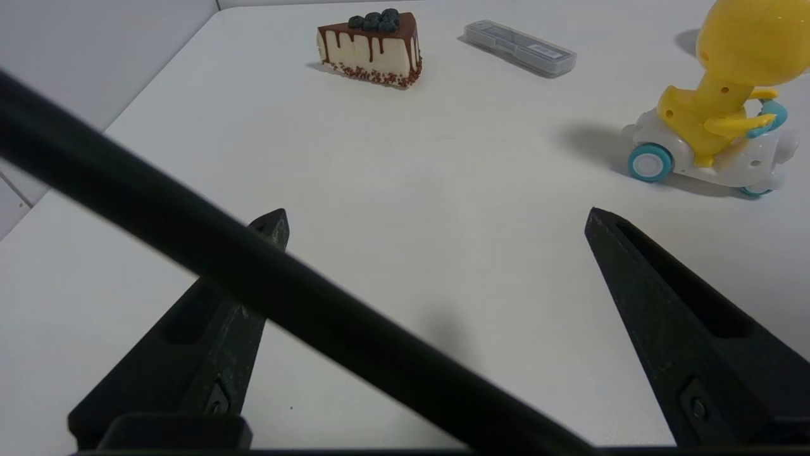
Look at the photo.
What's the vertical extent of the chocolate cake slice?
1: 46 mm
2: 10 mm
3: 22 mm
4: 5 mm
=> 1
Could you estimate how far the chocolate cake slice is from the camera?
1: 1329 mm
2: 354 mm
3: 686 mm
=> 2
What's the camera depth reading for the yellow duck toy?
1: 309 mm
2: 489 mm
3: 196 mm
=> 3
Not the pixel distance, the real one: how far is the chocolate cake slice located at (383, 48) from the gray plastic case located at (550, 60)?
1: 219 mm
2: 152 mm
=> 2
